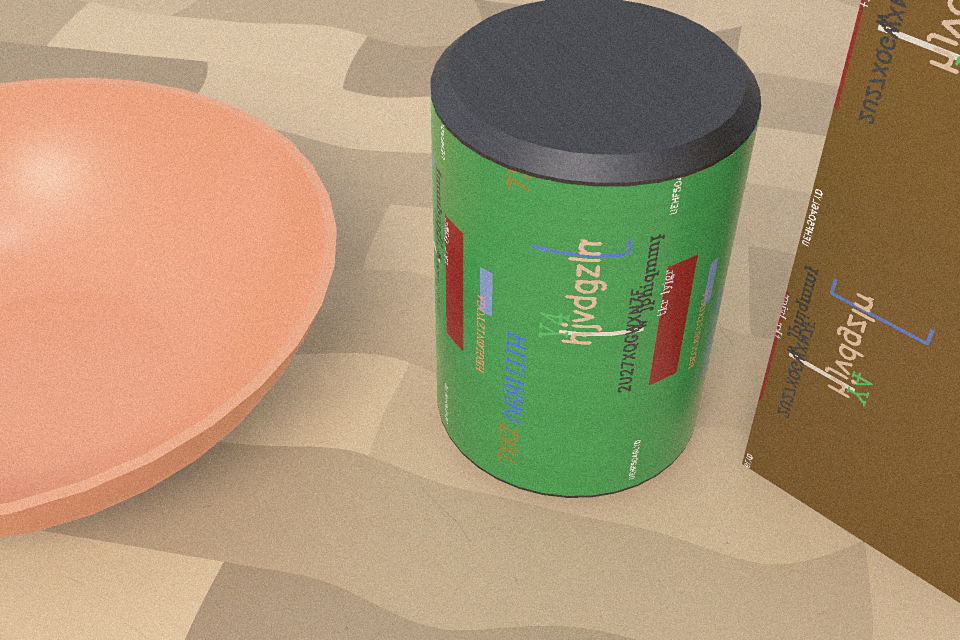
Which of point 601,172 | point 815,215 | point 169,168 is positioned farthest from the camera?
point 169,168

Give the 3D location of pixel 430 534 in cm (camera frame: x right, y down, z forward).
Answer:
(-1.3, 5.5, 29.9)

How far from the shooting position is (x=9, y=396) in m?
0.327

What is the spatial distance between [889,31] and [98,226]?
0.251 m

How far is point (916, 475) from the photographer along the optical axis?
273mm

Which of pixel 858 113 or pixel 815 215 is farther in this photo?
pixel 815 215

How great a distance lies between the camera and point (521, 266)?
0.831 ft

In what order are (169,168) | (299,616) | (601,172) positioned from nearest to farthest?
(601,172)
(299,616)
(169,168)

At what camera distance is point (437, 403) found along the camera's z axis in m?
0.325

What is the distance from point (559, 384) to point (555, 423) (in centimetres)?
1.4

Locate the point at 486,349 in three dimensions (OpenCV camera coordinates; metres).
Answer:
(0.002, 0.007, 0.277)

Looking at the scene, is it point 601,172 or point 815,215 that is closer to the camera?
point 601,172

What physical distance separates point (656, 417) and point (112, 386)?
0.508ft

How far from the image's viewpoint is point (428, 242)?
1.264 feet

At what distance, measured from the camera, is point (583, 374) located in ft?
0.889

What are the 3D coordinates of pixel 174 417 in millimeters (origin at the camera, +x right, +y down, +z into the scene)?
(-85, 27, 321)

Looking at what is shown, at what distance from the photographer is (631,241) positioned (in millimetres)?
244

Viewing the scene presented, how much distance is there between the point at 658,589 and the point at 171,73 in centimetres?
29.2

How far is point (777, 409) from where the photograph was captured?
295mm

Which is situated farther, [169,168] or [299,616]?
[169,168]

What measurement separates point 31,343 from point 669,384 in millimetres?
189

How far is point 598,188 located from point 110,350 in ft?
0.572

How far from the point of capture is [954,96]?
218mm
